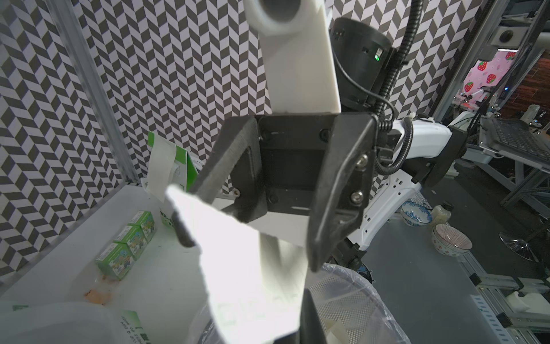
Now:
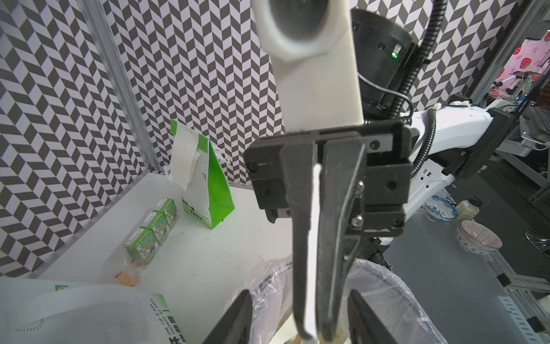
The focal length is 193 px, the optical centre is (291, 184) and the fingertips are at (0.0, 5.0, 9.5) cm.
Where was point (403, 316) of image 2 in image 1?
[371, 317]
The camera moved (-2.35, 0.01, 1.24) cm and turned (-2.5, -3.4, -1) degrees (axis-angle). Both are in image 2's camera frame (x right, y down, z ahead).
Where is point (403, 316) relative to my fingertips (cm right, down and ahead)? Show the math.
In image 1: (371, 317)
Lens distortion: small
With the camera's turn undone = (371, 317) rotated by (2.5, 3.4, 1) degrees = (380, 310)
Disparity in x = 380 − 403 = -23 px
Pixels from centre = 380 − 291 = 89 px
Depth = (focal length × move right − pixels from centre × move ahead) ÷ disparity = (193 × (-2.35) − 89 × 1.24) ÷ (-23) = (-453.55 − 110.36) ÷ (-23) = -563.91 ÷ (-23) = 24.5 cm
Right of the camera ≈ 14.2 cm
Down from the camera ≈ 15.7 cm
From the fingertips = (right, down, depth) − fingertips = (14.2, 15.7, 24.5) − (0.0, 5.0, 9.5) = (14.2, 10.7, 15.0) cm
Between the fingers? no
